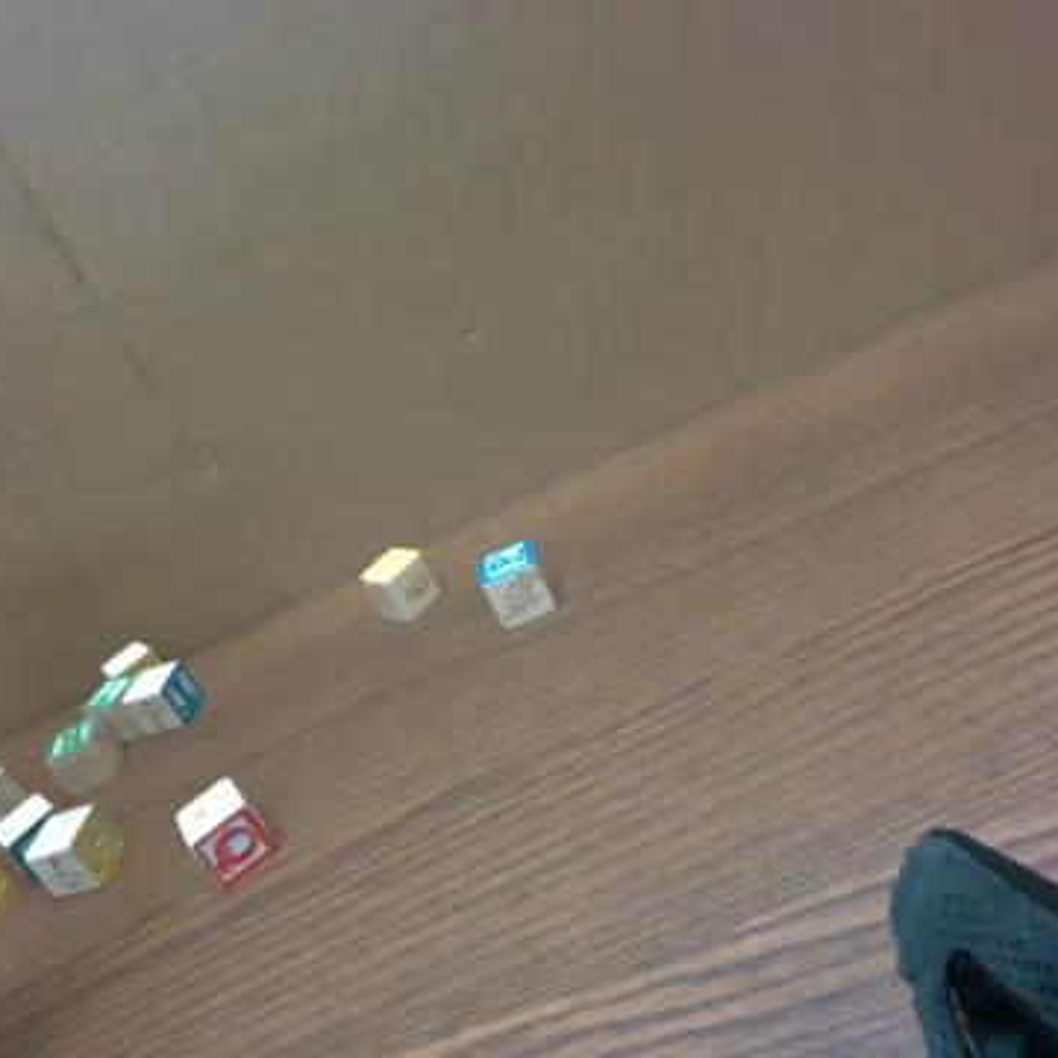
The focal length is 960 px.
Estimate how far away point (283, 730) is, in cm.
52.3
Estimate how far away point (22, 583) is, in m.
0.658
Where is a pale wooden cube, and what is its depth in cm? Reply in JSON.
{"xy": [77, 847], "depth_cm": 46.8}
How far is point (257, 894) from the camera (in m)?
0.414
